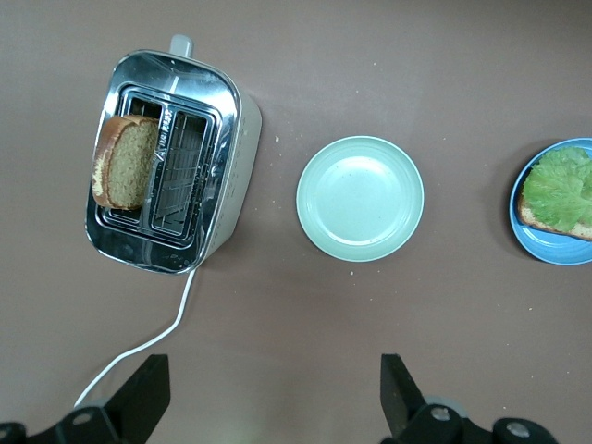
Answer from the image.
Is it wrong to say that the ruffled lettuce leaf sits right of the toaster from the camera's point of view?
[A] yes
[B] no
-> B
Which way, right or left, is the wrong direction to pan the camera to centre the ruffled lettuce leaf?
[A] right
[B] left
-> B
